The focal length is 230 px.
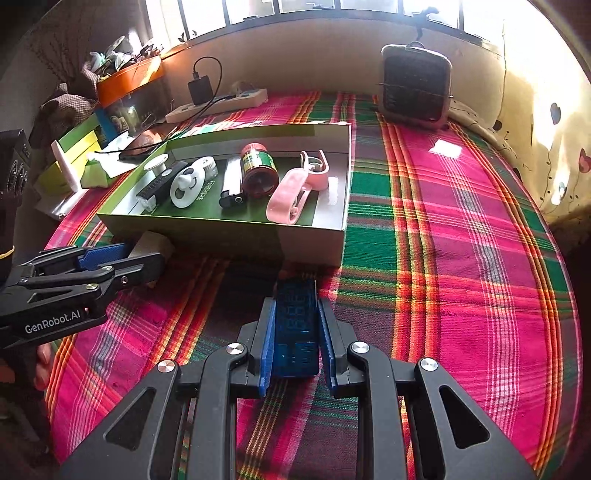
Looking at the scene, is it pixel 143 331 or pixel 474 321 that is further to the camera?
pixel 143 331

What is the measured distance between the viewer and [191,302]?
141 mm

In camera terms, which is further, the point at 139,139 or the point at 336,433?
the point at 139,139

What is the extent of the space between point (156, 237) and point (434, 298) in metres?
0.205

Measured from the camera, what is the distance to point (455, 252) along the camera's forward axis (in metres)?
0.140

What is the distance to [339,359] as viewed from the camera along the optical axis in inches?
2.79

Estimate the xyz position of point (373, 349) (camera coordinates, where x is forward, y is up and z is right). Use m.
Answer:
(0.075, -0.038, 0.030)

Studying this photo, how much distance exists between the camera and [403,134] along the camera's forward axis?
26.4 centimetres

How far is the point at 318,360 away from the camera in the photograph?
0.339ft

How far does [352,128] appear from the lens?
0.926 ft

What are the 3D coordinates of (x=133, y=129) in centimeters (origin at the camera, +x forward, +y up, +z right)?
(47.1, 34.4, -46.5)

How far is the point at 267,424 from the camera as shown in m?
0.091

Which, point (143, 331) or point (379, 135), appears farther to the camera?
point (379, 135)

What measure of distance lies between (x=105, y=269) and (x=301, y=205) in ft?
0.478

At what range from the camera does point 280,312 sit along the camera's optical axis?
114 millimetres

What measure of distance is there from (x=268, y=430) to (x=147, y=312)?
0.383ft

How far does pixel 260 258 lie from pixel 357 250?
6.7cm
